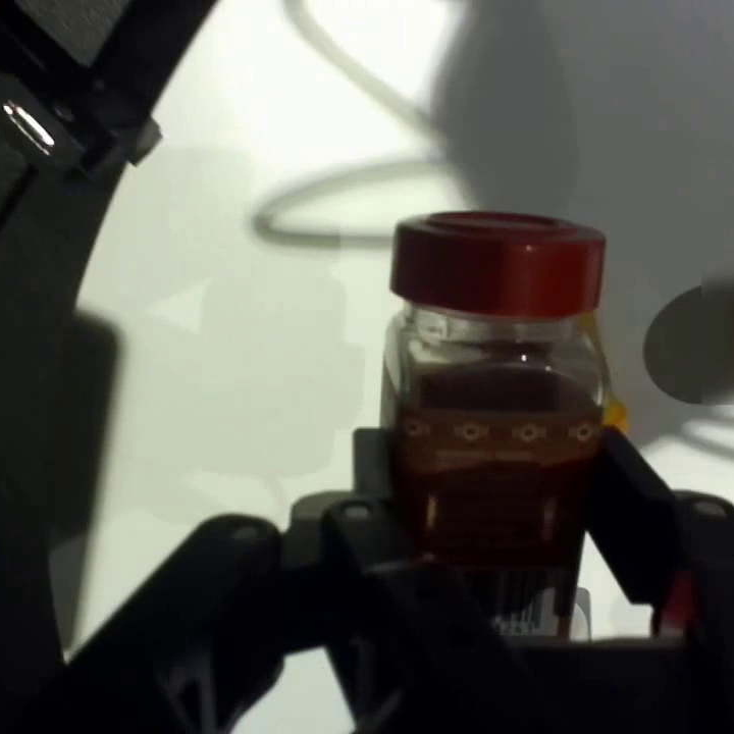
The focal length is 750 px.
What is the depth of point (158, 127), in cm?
29.6
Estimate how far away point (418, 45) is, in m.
0.270
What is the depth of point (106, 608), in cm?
41.3
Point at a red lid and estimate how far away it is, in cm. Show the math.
Location: (497, 266)
Opposite edges: (392, 255), (601, 273)
Apparent size = √((601 - 392)² + (273 - 255)²) = 210 px
Actual size ≈ 4.1 cm
Depth = focal length × actual size / apparent size = 750 × 4.1 / 210 = 14.6 cm
